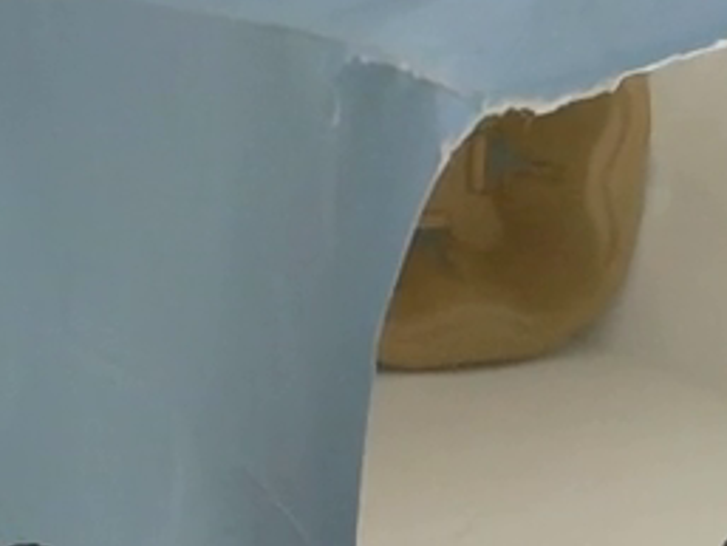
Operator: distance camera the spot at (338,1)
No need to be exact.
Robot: It's roughly 5 inches from the lens.
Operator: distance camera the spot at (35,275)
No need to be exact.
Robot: It's roughly 8 inches from the lens.
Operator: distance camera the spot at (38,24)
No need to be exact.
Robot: It's roughly 7 inches from the lens.
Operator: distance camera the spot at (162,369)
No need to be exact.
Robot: It's roughly 6 inches from the lens.
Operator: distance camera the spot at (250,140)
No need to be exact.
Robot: It's roughly 5 inches from the lens.
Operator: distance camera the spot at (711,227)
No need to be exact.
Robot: It's roughly 14 inches from the lens.
